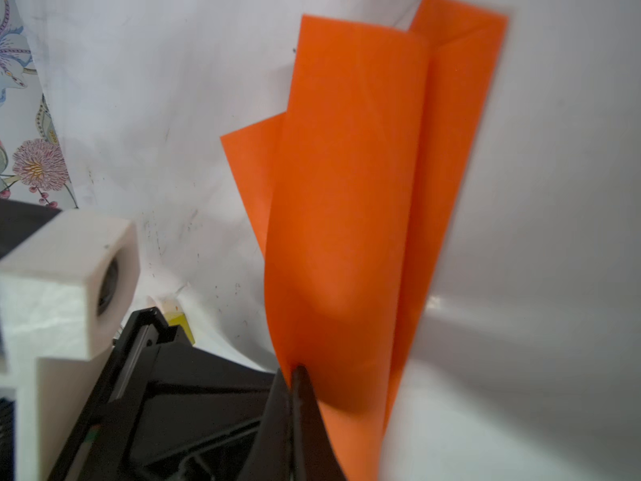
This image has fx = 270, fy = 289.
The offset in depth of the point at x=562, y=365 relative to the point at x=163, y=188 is -116 mm.
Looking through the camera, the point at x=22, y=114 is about 416 mm away.
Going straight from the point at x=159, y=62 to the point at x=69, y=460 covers 181 mm.
